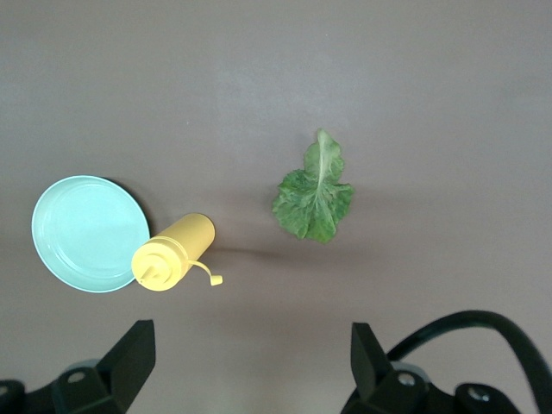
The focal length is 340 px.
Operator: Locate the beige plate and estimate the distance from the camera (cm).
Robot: not found
Operator: Find the mint green plate. Give the pixel, then the depth in cm.
Robot: (87, 233), 56.3 cm
Operator: please estimate depth for the green lettuce leaf
Robot: 51.8 cm
Operator: Tell me the distance from the viewpoint to the surface at (160, 65).
Robot: 50.5 cm
Operator: Would you say the yellow mustard bottle sits under 60 cm away from the camera?
Robot: yes
Operator: In this picture, how far from the camera is the surface at (471, 374)?
Robot: 57.8 cm
